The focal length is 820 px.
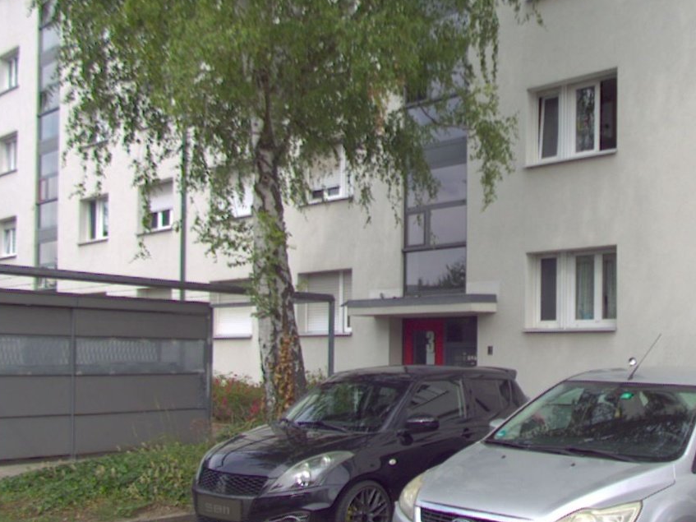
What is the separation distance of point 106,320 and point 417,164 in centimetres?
504

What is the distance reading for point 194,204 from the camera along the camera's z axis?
70.0 feet

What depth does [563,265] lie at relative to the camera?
13.5m

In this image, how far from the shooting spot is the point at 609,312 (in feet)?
42.6

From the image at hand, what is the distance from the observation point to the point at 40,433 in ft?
38.4

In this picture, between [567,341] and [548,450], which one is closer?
[548,450]

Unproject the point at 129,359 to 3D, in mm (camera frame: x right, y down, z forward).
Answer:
(-3199, 1445, 12614)

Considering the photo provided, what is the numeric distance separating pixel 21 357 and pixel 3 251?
66.6 feet

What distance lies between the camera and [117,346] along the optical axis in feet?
41.1

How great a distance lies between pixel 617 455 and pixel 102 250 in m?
21.8

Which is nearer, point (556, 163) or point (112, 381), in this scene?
point (112, 381)

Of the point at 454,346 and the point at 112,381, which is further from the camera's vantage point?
the point at 454,346

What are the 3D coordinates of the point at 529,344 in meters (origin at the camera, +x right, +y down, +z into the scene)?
(3.05, 1.35, 13.48)

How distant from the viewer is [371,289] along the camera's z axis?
646 inches

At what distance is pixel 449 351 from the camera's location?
1525 centimetres

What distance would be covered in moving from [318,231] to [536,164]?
5611mm

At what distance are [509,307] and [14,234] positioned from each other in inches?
826

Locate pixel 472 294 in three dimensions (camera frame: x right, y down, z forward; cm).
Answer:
(222, 58, 1448)

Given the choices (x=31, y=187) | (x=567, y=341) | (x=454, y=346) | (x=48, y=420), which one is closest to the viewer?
(x=48, y=420)

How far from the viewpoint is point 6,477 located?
1050cm

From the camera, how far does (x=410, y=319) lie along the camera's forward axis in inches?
632

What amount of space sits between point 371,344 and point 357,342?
1.35ft

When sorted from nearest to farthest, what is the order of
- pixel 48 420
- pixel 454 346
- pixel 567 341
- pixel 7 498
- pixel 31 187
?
pixel 7 498, pixel 48 420, pixel 567 341, pixel 454 346, pixel 31 187
